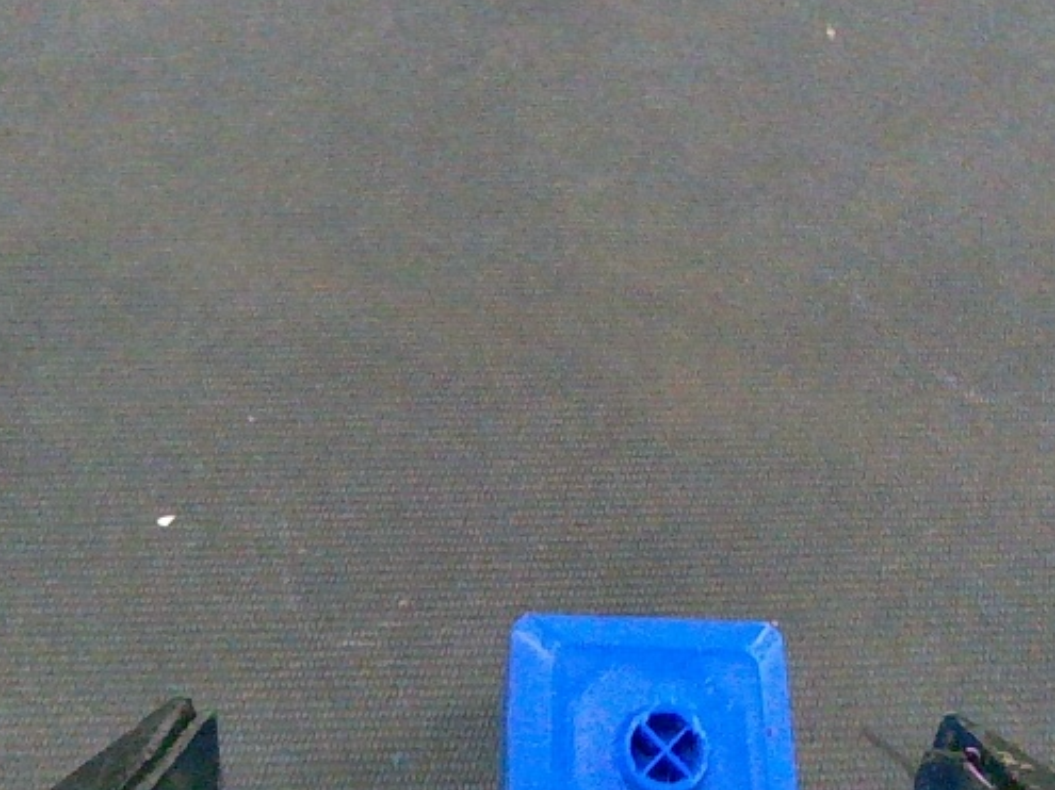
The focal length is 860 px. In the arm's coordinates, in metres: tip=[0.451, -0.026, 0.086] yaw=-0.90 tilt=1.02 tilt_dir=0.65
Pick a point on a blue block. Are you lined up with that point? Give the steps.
Blue block: at (655, 767)
Where the gripper would land if it went straight down: (559, 764)
Offset right in the image ≈ 0.014 m
Offset up in the image ≈ -0.001 m
Image right, in the arm's axes = (cos(yaw), sin(yaw)) = (cos(-0.90), sin(-0.90)) = (0.622, -0.783)
Image up, in the arm's axes = (-sin(yaw), cos(yaw)) = (0.783, 0.622)
Move = offset right × image right + offset up × image up = 0.014 × (0.622, -0.783) + (-0.001) × (0.783, 0.622) = (0.008, -0.012) m
New position = tip + move = (0.451, -0.026) + (0.008, -0.012) = (0.459, -0.038) m
Length of the move = √(0.008² + (-0.012)²) = 0.014 m
Lined up (within 0.02 m)? 0.014 < 0.02, so yes
